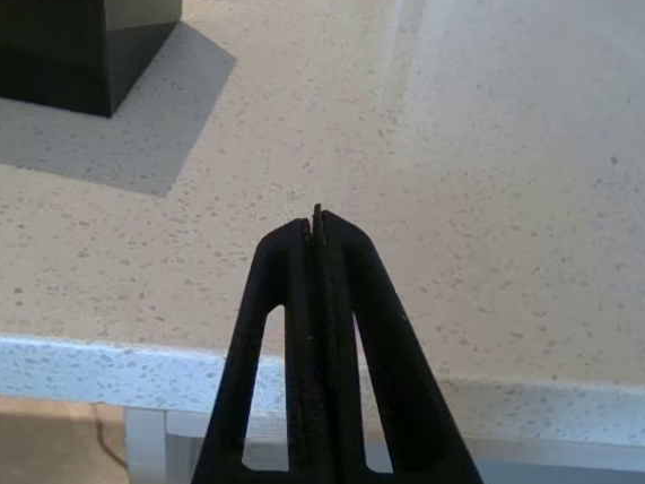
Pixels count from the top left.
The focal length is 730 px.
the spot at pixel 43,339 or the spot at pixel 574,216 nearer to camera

the spot at pixel 43,339

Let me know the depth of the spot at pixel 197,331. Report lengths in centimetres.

28.6 cm

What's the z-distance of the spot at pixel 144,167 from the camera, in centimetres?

35.3 cm

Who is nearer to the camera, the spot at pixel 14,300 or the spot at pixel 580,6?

the spot at pixel 14,300

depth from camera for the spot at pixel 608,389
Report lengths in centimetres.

30.6 cm

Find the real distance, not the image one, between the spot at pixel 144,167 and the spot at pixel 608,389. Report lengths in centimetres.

23.0 cm

